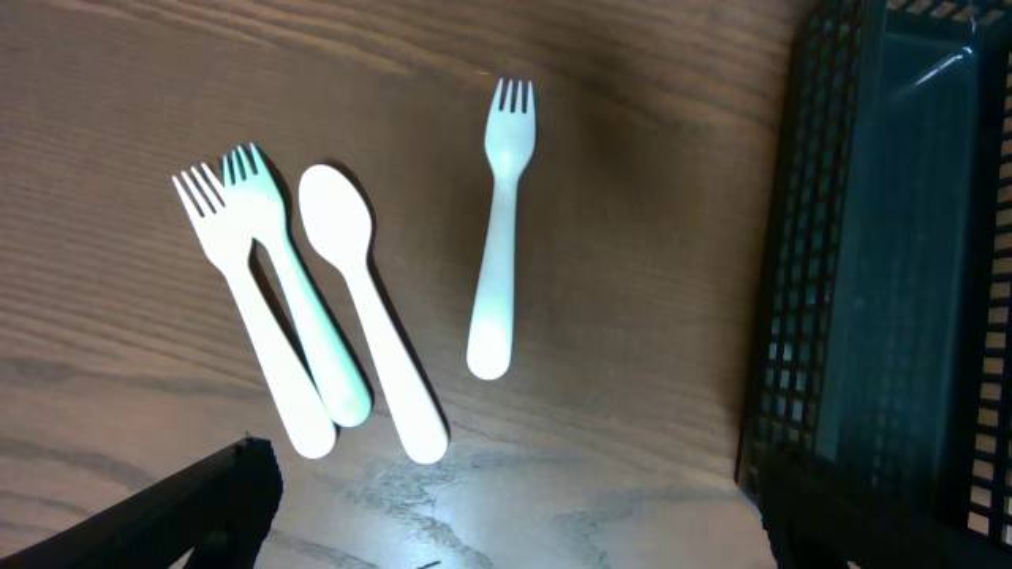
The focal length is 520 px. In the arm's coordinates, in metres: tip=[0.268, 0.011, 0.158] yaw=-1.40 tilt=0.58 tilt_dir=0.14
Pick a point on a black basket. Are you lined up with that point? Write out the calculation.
Black basket: pixel (879, 386)
Spot straight below the gripper: (499, 392)
Offset right in the image ≈ 0.196 m
Offset up in the image ≈ 0.006 m
Image right, in the arm's axes = (cos(yaw), sin(yaw)) = (cos(-1.40), sin(-1.40)) = (0.170, -0.985)
Image up, in the arm's axes = (-sin(yaw), cos(yaw)) = (0.985, 0.170)
Move = offset right * image right + offset up * image up = 0.196 * (0.170, -0.985) + 0.006 * (0.985, 0.170) = (0.039, -0.192) m
Goal = tip + move = (0.268, 0.011) + (0.039, -0.192) = (0.307, -0.181) m
Length of the move = sqrt(0.039^2 + (-0.192)^2) = 0.196 m
Lined up (within 0.02 m)? 0.196 >= 0.02, so no
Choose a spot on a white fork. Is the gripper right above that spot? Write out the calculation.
White fork: pixel (226, 242)
Spot straight below the gripper: (499, 392)
Offset right in the image ≈ -0.141 m
Offset up in the image ≈ 0.074 m
Image right, in the arm's axes = (cos(yaw), sin(yaw)) = (cos(-1.40), sin(-1.40)) = (0.170, -0.985)
Image up, in the arm's axes = (-sin(yaw), cos(yaw)) = (0.985, 0.170)
Move = offset right * image right + offset up * image up = -0.141 * (0.170, -0.985) + 0.074 * (0.985, 0.170) = (0.049, 0.151) m
Goal = tip + move = (0.268, 0.011) + (0.049, 0.151) = (0.317, 0.162) m
Length of the move = sqrt(0.049^2 + 0.151^2) = 0.159 m
Lined up (within 0.02 m)? 0.159 >= 0.02, so no
